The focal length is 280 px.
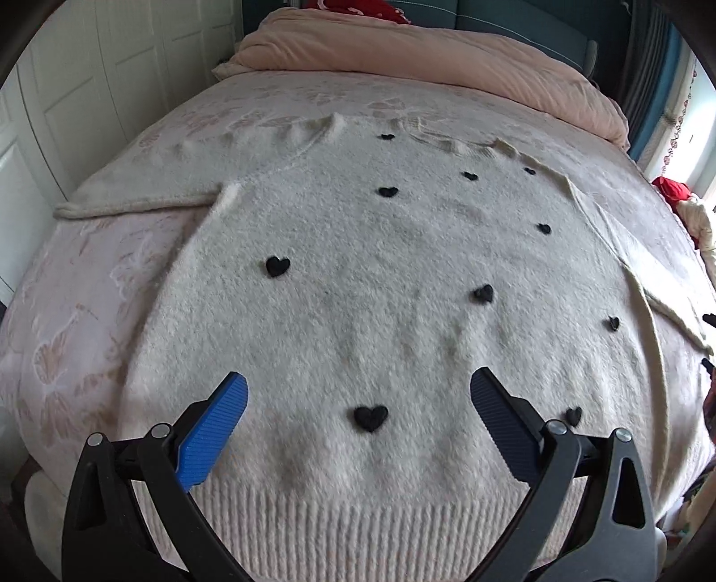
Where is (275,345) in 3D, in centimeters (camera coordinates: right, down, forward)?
(-5.2, 3.4, 17.0)

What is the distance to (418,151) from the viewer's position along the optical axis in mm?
329

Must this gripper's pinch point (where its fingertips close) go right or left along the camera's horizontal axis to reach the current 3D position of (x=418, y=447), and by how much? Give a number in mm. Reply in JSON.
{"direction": "right", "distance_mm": 35}

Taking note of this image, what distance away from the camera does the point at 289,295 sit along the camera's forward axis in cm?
19.2

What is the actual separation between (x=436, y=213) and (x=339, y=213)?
3.72 inches

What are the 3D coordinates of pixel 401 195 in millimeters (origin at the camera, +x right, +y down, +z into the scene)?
(45, -99, 266)

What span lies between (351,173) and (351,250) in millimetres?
115

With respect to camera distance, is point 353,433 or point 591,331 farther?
point 591,331

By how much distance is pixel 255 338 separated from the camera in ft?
0.564

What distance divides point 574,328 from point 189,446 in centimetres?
27.7

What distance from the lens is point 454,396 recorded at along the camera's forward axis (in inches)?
6.14

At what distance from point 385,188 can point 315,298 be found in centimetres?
14.3

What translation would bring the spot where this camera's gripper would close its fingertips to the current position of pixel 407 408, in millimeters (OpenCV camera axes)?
(30, 34, 22)

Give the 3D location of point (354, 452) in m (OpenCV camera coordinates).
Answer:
(-0.002, 0.089, 0.137)

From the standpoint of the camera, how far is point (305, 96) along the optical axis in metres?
0.449

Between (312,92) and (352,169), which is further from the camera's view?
(312,92)

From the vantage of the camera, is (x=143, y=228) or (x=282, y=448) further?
(x=143, y=228)

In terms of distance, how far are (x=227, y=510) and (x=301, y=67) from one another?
3.104ft

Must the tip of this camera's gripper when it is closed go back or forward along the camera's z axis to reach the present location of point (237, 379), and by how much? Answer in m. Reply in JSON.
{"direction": "back", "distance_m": 0.025}

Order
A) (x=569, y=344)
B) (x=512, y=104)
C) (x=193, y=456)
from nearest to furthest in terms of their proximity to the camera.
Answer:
(x=193, y=456) → (x=569, y=344) → (x=512, y=104)

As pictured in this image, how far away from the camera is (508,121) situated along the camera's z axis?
0.488 m

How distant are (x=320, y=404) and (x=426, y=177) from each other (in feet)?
0.863

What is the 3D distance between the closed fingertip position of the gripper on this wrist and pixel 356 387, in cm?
3.6

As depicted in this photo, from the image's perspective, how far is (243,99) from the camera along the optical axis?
0.443 meters

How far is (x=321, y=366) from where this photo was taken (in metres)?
0.165

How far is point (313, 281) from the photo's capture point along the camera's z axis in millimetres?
200

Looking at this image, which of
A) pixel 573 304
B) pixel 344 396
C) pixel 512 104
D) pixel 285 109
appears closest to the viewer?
pixel 344 396
